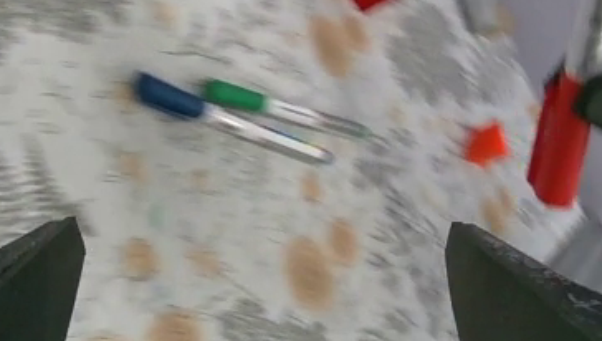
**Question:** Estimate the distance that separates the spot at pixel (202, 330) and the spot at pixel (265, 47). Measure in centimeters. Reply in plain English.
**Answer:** The 3D distance between the spot at pixel (202, 330) and the spot at pixel (265, 47) comes to 18.5 cm.

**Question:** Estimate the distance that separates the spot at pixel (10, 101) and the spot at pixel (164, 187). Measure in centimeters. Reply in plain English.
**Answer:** The 3D distance between the spot at pixel (10, 101) and the spot at pixel (164, 187) comes to 8.2 cm.

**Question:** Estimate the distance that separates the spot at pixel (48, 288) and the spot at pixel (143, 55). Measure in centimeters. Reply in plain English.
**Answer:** The 3D distance between the spot at pixel (48, 288) and the spot at pixel (143, 55) comes to 23.8 cm.

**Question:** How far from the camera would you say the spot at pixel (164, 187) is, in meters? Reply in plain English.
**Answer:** The spot at pixel (164, 187) is at a depth of 0.333 m.

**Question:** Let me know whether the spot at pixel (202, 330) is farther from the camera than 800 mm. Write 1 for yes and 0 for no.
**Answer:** 0

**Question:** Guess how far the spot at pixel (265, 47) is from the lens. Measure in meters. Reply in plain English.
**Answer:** The range from the camera to the spot at pixel (265, 47) is 0.433 m.

